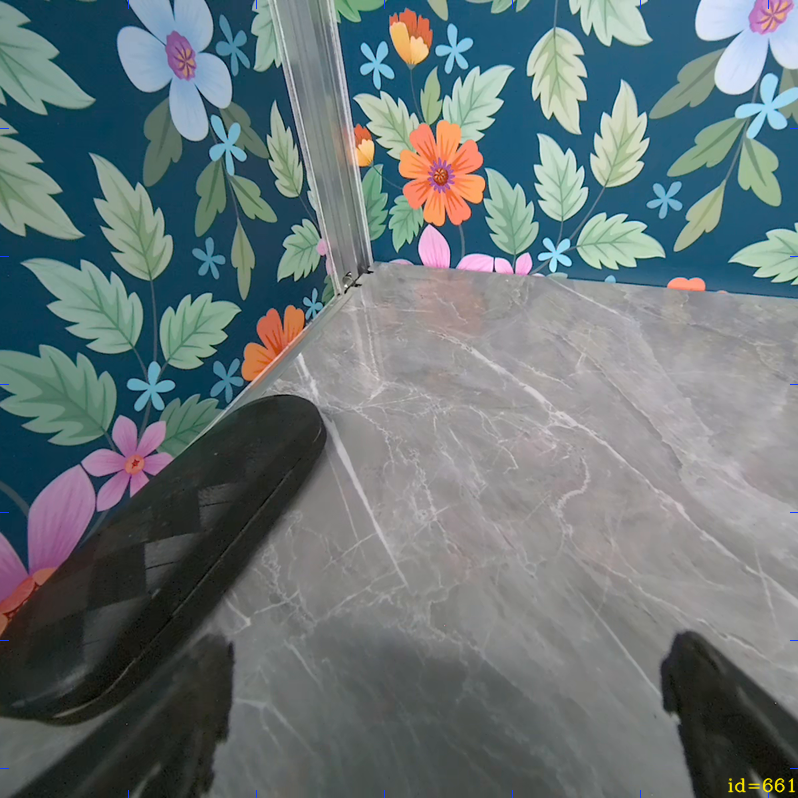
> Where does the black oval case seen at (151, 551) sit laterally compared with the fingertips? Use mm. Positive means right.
-124
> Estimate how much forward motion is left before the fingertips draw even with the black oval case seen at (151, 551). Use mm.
73
